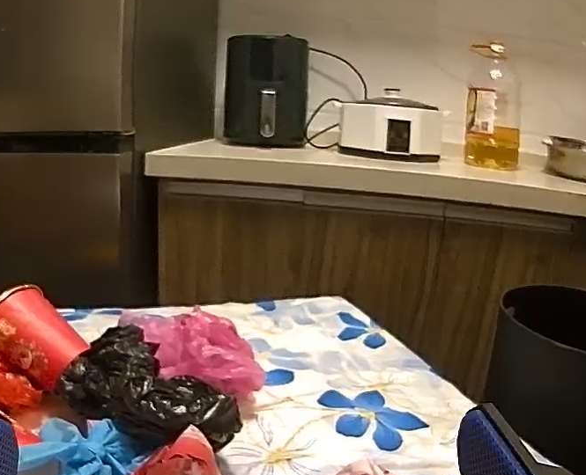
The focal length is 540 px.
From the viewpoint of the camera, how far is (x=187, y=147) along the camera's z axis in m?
1.267

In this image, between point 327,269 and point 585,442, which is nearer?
point 585,442

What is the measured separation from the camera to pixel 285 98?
1.366m

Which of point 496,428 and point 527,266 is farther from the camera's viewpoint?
point 527,266

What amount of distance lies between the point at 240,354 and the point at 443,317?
0.783 metres

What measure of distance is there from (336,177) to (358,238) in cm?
13.6

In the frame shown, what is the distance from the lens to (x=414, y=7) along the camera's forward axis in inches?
58.44

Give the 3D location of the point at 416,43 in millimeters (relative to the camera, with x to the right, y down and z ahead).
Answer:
(376, -580, 1507)

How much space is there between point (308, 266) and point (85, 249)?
0.467 m

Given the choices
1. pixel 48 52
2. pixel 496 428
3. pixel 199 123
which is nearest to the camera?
pixel 496 428

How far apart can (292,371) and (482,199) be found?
67.2cm

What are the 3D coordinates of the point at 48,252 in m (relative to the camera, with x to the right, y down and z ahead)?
(-0.515, 0.027, 1.051)

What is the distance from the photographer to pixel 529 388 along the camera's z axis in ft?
1.609

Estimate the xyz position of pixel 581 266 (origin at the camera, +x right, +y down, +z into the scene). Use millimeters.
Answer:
(632, 56, 1052)

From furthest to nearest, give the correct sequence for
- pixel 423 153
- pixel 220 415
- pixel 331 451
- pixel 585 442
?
pixel 423 153 > pixel 585 442 > pixel 331 451 > pixel 220 415

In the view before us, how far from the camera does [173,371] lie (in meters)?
0.429

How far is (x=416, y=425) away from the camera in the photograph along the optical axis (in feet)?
1.483

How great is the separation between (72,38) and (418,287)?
86.5 centimetres

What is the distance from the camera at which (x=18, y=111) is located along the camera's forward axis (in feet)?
3.223

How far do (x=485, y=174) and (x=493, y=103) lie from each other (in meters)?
0.271

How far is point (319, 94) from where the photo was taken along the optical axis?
157.4 cm

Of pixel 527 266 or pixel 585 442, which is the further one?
pixel 527 266

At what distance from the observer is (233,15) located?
154.6cm
